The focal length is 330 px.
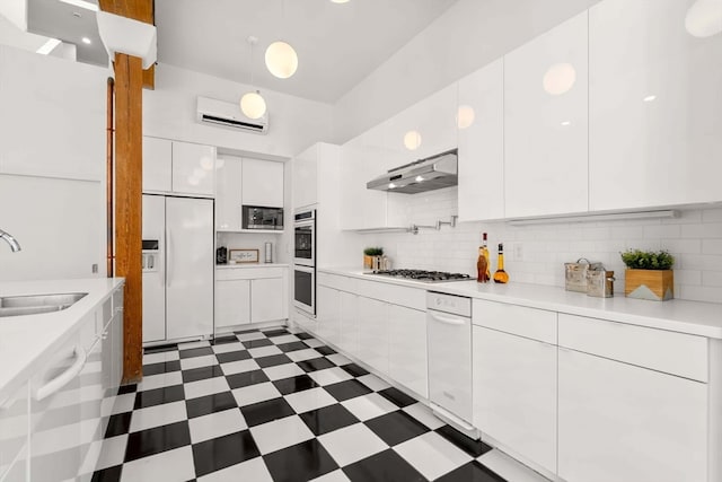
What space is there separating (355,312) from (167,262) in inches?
87.4

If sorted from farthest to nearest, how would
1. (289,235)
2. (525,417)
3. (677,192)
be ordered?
1. (289,235)
2. (525,417)
3. (677,192)

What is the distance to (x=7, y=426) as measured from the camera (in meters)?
0.69

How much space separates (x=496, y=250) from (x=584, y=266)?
74 centimetres

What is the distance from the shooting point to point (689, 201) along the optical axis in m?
1.34

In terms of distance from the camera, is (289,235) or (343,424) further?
(289,235)

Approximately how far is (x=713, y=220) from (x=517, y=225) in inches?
39.6

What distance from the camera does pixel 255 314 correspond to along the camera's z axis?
14.3 ft

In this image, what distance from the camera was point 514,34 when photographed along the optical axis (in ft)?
8.11

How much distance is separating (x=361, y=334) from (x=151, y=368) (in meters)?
1.96

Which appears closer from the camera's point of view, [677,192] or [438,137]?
[677,192]

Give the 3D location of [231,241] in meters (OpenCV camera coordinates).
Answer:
(-1.80, 0.00, 4.65)

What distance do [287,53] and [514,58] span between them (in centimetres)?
141

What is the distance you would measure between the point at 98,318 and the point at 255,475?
1.10 m

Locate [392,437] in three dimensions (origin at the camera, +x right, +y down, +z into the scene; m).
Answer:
(0.19, 1.17, 1.99)

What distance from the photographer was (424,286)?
2.31 meters

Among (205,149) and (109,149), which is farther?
(205,149)

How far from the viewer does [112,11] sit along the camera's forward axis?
261 cm

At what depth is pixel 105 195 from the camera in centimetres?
329

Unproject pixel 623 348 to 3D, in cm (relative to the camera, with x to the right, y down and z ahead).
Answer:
(102, 42, 130)

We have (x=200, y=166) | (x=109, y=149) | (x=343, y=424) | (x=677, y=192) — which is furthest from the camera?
(x=200, y=166)

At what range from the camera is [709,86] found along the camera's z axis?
1.29m

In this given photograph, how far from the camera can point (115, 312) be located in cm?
229
